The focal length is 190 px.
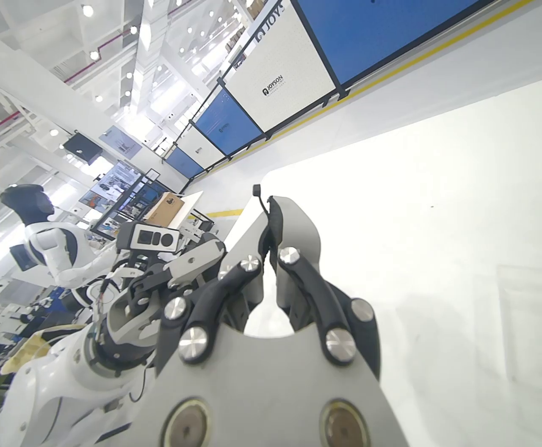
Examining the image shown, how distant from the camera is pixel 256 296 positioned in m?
0.090

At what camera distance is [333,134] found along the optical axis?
7.082ft

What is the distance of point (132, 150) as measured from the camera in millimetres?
4403

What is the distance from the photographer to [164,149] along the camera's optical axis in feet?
16.960

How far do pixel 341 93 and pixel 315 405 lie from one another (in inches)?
120.38

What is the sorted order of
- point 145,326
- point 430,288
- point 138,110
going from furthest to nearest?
point 138,110 → point 430,288 → point 145,326

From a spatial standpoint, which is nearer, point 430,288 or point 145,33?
point 430,288

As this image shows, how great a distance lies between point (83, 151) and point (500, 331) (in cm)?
579.3

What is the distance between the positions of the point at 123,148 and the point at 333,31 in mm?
4787

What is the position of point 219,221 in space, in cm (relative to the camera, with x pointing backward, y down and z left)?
(-288.4, 18.6, 99.6)

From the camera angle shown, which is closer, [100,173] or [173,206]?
[173,206]

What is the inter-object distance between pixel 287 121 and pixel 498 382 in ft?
11.315

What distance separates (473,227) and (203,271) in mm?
318

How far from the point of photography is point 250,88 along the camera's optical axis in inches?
113.86

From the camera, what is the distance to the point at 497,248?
21.1cm

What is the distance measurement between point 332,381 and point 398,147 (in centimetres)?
44.2

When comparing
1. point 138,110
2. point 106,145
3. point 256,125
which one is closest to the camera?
point 256,125

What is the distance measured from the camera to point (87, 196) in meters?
4.151

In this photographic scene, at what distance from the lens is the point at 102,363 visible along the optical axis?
0.191 m

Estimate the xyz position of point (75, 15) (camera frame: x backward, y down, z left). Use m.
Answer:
(-2.968, -3.143, 3.382)

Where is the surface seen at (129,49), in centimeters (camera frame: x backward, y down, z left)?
(-405.6, -344.7, 335.6)

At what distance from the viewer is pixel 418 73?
5.814ft

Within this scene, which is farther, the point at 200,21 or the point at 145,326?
the point at 200,21
